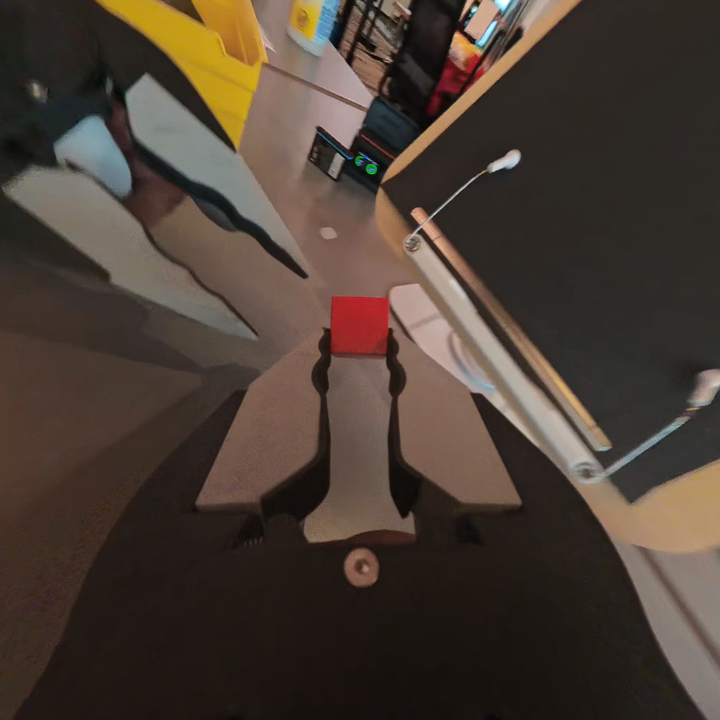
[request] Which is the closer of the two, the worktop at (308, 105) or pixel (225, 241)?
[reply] pixel (225, 241)
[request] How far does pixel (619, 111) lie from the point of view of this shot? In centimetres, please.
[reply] 19.6
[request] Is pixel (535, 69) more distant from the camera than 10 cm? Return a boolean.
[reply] True
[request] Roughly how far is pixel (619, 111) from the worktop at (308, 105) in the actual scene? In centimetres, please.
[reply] 47.5
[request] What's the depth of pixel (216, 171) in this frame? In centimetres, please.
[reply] 13.8
